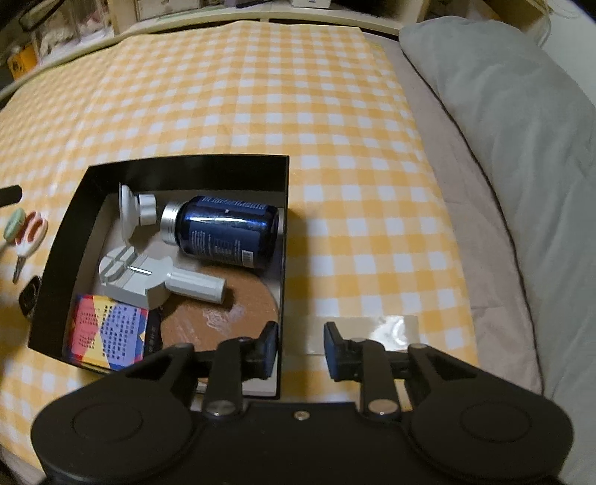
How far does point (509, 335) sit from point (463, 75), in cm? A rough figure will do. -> about 38 cm
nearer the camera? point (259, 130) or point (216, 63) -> point (259, 130)
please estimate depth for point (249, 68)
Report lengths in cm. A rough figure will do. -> about 35 cm
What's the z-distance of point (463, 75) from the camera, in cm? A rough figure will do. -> about 31 cm
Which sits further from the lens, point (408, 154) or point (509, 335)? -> point (408, 154)
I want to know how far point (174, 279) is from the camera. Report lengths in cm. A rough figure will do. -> about 19 cm
